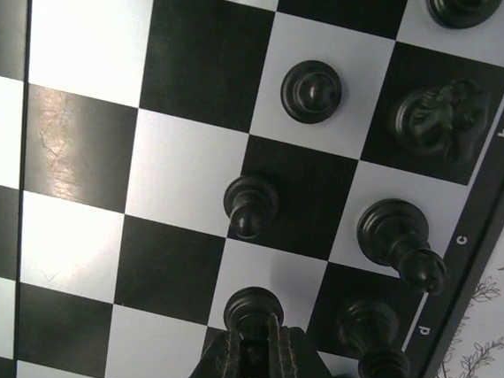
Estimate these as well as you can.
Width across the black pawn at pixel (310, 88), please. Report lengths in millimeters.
Around 15 mm.

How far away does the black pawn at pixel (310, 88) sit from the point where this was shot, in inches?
Around 3.7 in.

